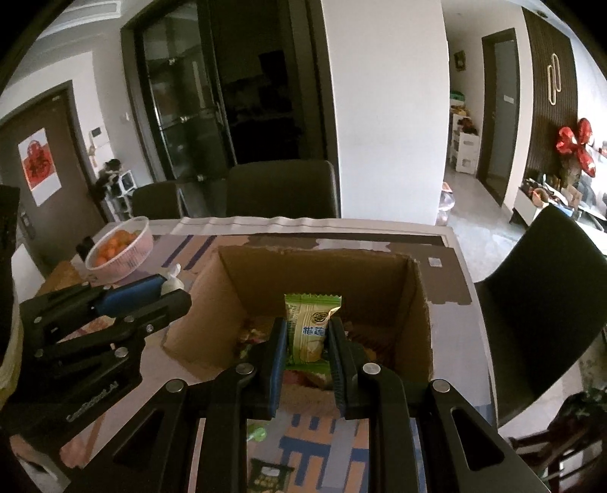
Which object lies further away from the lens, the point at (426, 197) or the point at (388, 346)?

the point at (426, 197)

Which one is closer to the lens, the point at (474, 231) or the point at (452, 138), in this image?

the point at (474, 231)

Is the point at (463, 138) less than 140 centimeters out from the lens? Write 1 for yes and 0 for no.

0

